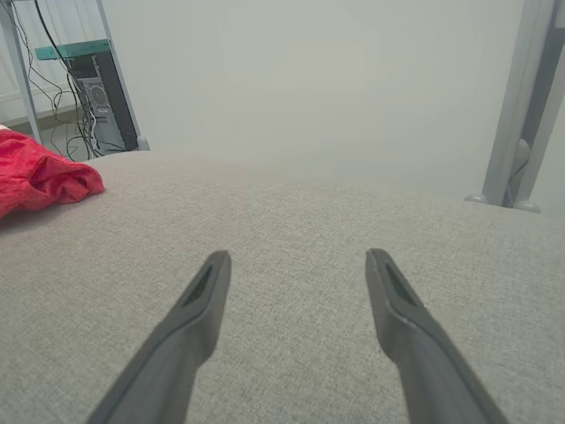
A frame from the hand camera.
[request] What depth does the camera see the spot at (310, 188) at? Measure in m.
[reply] 0.332
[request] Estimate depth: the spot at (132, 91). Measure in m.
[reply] 0.977
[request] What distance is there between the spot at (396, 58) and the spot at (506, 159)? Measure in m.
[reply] 0.235
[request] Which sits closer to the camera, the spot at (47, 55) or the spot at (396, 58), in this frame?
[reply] spot at (396, 58)
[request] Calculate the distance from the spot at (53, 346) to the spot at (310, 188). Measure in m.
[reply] 0.236
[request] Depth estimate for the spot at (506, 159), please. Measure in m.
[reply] 0.510
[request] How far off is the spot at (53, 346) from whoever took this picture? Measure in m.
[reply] 0.170
